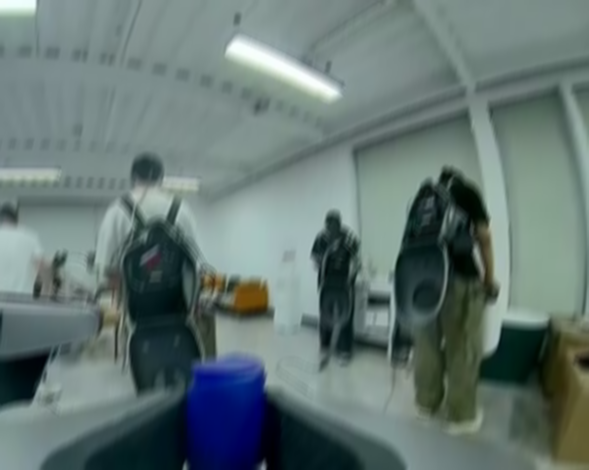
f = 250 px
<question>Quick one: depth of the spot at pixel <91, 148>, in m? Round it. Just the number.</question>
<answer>3.1</answer>
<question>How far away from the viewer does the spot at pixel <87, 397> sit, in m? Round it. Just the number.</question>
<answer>1.4</answer>
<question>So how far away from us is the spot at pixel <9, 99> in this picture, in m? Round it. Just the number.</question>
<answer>1.5</answer>
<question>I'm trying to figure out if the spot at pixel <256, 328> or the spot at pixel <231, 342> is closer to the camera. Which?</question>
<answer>spot at pixel <231, 342></answer>
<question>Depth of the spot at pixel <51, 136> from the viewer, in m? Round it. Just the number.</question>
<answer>2.4</answer>
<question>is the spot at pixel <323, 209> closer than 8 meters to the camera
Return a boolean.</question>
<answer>true</answer>
